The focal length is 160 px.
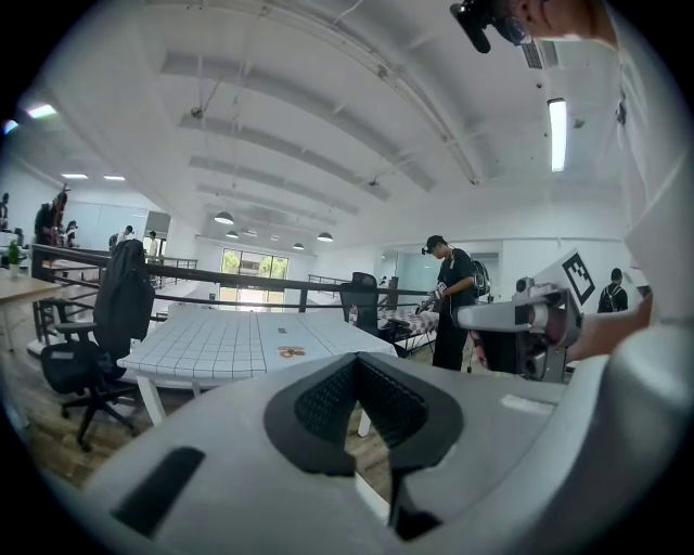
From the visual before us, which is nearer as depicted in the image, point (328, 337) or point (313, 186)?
point (328, 337)

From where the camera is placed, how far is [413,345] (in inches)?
98.54

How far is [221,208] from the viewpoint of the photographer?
464.4 cm

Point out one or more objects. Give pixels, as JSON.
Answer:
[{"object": "person", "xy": [450, 294]}]

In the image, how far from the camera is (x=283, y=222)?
5.967 metres

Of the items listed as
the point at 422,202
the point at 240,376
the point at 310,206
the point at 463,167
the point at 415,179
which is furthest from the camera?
the point at 310,206

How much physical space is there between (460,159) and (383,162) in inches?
63.30

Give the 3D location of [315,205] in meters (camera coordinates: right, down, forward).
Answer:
(-1.229, -2.382, 5.228)

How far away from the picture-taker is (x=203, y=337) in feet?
1.895

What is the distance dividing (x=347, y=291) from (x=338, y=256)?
14.248ft

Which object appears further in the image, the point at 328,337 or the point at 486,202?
the point at 486,202

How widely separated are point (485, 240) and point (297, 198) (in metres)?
5.279

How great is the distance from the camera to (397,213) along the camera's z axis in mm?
4583

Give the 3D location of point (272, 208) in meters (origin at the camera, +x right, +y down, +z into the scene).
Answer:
(-2.652, -2.267, 5.002)

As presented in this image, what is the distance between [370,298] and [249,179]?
445.2cm

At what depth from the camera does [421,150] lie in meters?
2.538

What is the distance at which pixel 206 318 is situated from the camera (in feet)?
2.609

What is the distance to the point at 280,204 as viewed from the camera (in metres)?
5.105
